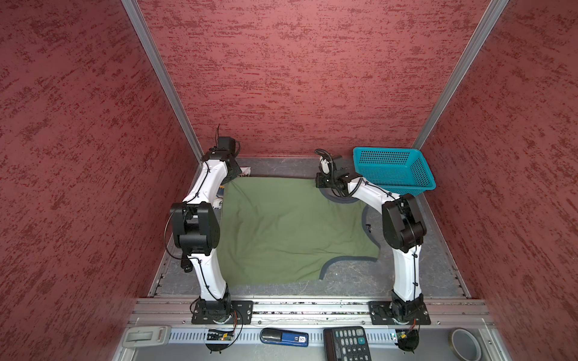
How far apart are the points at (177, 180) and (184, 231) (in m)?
0.616
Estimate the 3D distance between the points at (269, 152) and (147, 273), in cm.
78.5
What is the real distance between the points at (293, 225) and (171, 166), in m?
0.613
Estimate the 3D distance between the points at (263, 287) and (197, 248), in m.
0.380
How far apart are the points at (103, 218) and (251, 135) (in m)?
0.703
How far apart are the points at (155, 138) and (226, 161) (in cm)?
40.9
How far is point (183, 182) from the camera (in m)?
1.095
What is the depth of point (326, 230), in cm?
96.9
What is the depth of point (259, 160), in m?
1.236
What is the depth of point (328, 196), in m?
1.020
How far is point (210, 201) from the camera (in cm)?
54.4
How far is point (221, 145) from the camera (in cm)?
75.2
